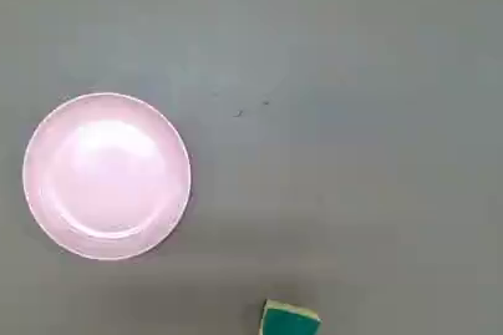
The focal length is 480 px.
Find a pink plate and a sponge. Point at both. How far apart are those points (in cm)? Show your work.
Pink plate: pixel (107, 178), depth ≈ 58.9 cm
Sponge: pixel (286, 329), depth ≈ 59.5 cm
Gap in the image plane ≈ 28.8 cm
Depth gap = 59.5 - 58.9 = 0.6 cm
Total distance = sqrt(gap in the image plane^2 + depth gap^2) = sqrt(28.8^2 + 0.6^2) = 28.8 cm
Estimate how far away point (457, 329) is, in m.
0.620
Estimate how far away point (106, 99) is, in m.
0.560
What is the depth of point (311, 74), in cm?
57.5
